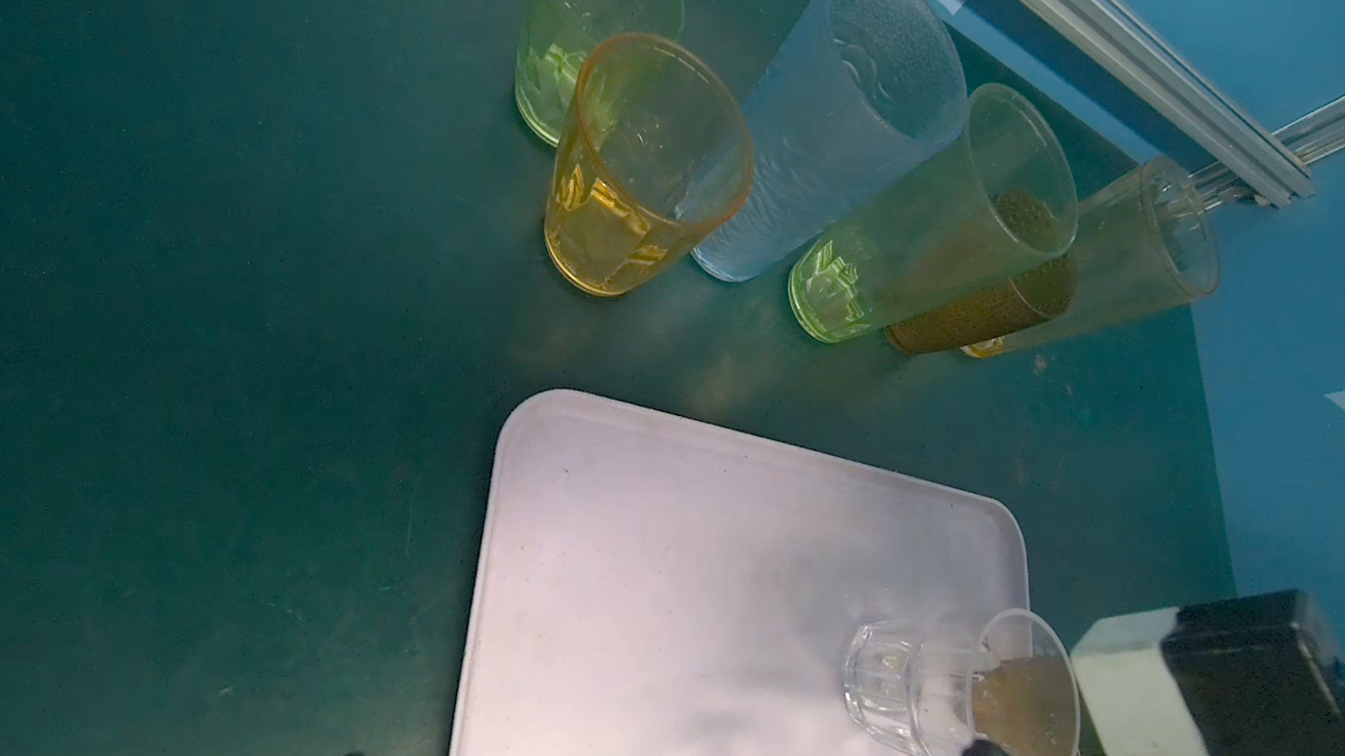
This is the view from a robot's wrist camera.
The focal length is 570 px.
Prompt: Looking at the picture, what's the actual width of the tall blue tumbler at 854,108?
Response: ~74 mm

